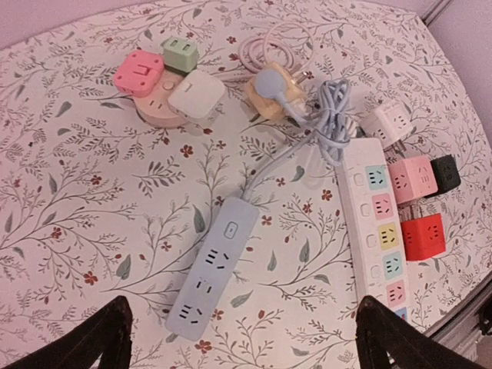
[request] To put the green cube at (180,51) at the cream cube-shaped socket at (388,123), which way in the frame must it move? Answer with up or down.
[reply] down
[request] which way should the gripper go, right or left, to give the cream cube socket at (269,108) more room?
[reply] left
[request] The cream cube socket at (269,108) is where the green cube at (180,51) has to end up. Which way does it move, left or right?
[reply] right
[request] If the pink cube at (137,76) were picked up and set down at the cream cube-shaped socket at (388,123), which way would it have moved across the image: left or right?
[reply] right
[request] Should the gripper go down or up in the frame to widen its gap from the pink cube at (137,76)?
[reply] down
